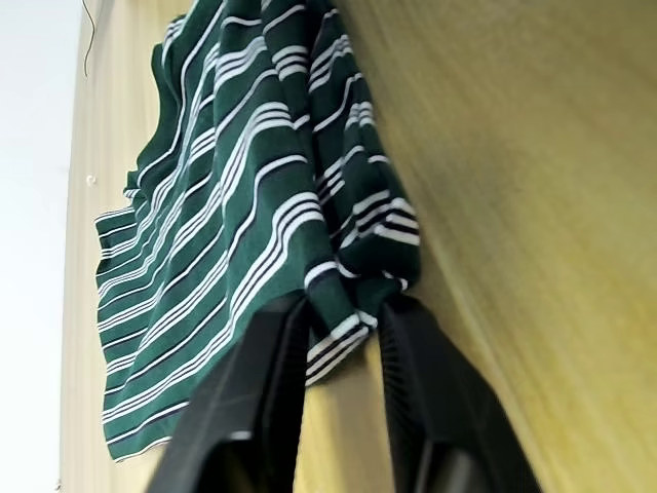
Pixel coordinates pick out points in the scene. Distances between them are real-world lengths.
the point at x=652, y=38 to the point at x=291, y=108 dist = 100 millimeters
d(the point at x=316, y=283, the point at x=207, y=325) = 100 millimeters
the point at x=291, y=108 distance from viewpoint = 116 millimeters
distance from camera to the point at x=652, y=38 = 63 millimeters
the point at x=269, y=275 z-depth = 107 millimeters
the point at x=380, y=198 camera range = 93 millimeters
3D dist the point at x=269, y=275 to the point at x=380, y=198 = 45 millimeters
